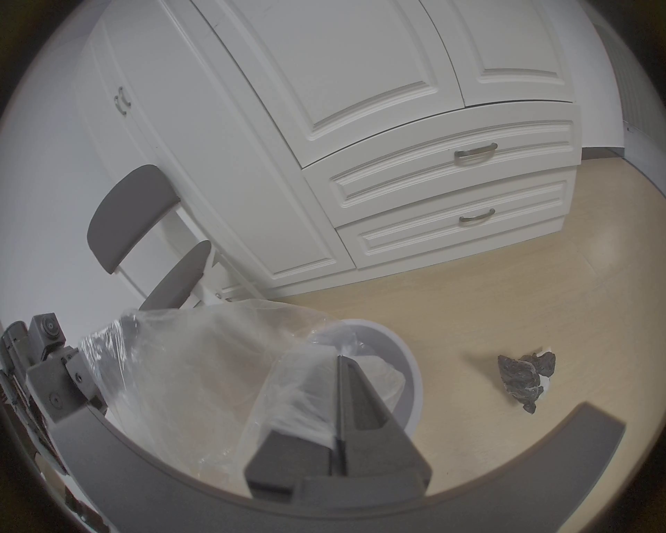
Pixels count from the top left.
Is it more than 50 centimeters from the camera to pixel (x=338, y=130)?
no
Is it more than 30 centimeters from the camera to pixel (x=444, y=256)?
yes
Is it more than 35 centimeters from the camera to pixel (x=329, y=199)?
yes
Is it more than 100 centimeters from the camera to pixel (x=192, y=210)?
no
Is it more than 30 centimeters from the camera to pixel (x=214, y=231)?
yes
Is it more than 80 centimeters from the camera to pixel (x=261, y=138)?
no
